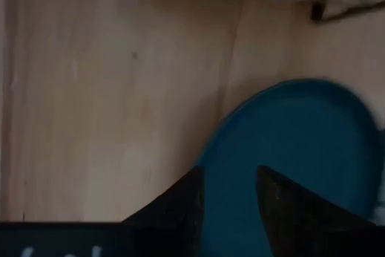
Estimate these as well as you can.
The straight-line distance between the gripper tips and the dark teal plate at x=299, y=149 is 12.8 cm.
